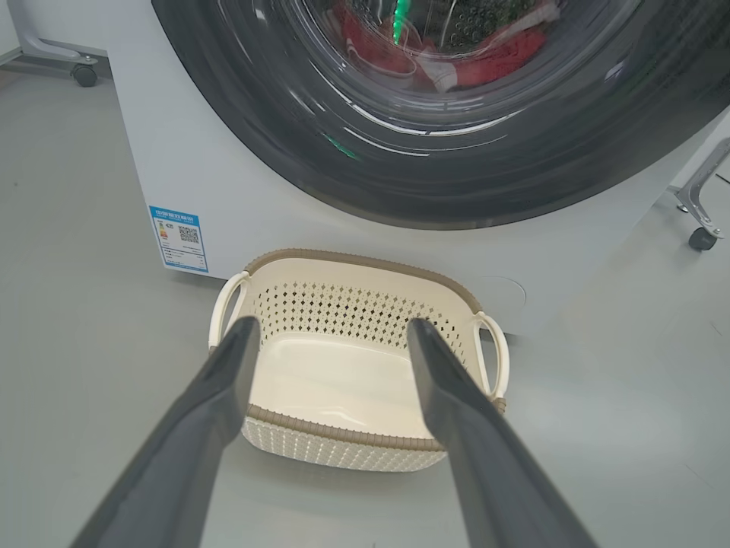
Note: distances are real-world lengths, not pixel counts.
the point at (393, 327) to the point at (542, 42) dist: 32 cm
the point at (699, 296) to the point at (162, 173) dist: 94 cm
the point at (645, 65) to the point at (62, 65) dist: 102 cm
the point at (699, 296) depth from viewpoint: 73 cm
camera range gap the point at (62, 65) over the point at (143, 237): 20 cm
